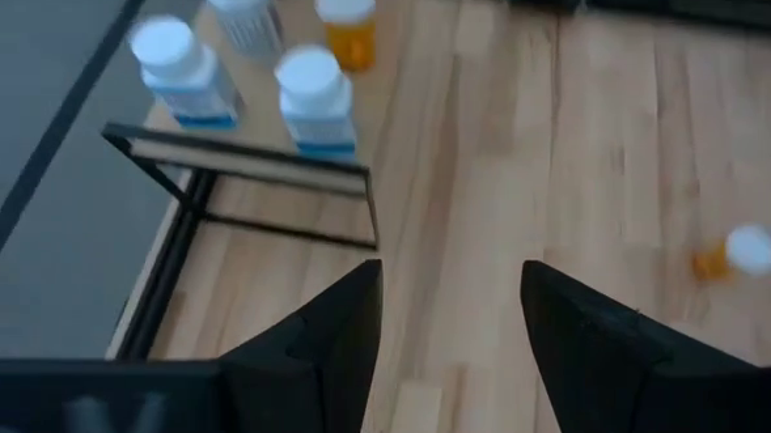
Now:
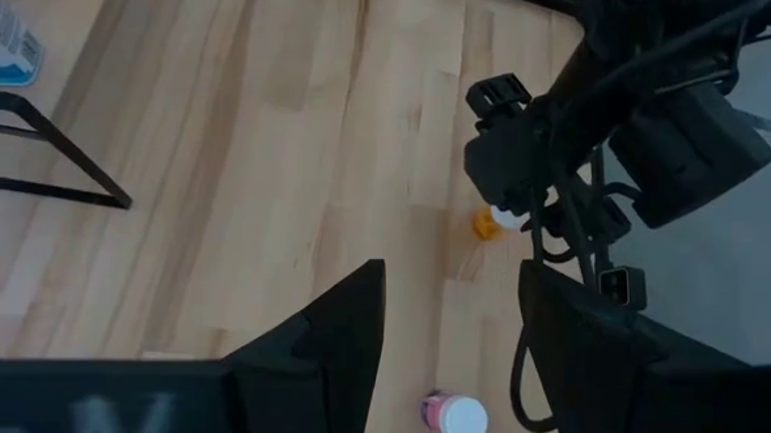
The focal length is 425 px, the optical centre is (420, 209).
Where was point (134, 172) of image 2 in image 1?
[379, 220]
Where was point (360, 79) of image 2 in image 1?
[561, 125]
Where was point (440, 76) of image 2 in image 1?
[637, 116]
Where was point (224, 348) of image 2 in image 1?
[467, 384]
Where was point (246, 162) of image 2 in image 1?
[469, 209]
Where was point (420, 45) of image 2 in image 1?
[613, 87]
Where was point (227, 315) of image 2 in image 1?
[467, 352]
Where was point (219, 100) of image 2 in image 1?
[440, 154]
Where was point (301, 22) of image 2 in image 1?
[501, 79]
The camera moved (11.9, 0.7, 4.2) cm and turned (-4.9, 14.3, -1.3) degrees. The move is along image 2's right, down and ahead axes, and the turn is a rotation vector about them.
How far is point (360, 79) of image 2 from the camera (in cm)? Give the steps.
Same point in image 1: (561, 125)
Lens distortion: small
Without the rotation = (561, 125) rotated by (4.9, -14.3, 1.3) degrees = (454, 94)
Shift in x = 454 - 360 = 94 px
Pixels from centre = 454 - 420 = 34 px
Depth = (focal length * move right - pixels from centre * move ahead) / shift = (425 * 11.9 - 34 * 4.2) / 94 = (5057.5 - 142.8) / 94 = 4914.7 / 94 = 52.3 cm
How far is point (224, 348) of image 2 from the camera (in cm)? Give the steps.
Same point in image 1: (467, 384)
Lens distortion: small
Without the rotation = (467, 384) rotated by (4.9, -14.3, 1.3) degrees = (357, 343)
Shift in x = 357 - 224 = 133 px
Pixels from centre = 357 - 420 = -63 px
Depth = (focal length * move right - pixels from centre * move ahead) / shift = (425 * 11.9 - (-63) * 4.2) / 133 = (5057.5 - (-264.6)) / 133 = 5322.1 / 133 = 40.0 cm
